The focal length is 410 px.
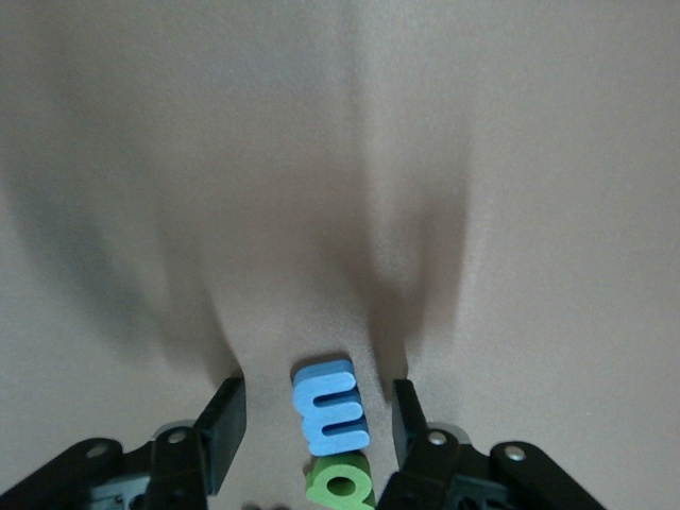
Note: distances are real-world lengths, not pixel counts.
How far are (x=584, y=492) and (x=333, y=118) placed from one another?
114 millimetres

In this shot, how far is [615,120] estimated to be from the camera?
125mm

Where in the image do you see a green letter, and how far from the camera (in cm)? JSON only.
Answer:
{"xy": [341, 483], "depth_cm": 17.1}

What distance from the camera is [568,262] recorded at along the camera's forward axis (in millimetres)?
141

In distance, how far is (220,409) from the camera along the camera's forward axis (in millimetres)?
133

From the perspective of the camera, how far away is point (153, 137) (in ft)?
0.40

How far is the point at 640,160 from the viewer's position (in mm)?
129

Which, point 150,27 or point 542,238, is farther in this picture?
point 542,238

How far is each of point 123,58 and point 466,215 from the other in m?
0.11

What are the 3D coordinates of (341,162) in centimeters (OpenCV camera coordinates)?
(-0.1, -3.0, 12.6)

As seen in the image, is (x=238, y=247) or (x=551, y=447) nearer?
(x=238, y=247)

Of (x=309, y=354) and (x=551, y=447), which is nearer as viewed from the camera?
(x=309, y=354)

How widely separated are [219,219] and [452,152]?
7.6 cm

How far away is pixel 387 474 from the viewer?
0.567ft

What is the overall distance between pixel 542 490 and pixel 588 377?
0.275 feet

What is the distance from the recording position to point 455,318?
0.482 feet

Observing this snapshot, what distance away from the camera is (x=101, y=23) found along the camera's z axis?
110 millimetres

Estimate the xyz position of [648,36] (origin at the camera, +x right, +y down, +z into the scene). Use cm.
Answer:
(8.7, -6.4, 11.7)

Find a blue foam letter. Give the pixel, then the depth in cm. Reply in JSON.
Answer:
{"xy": [332, 408], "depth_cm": 15.0}
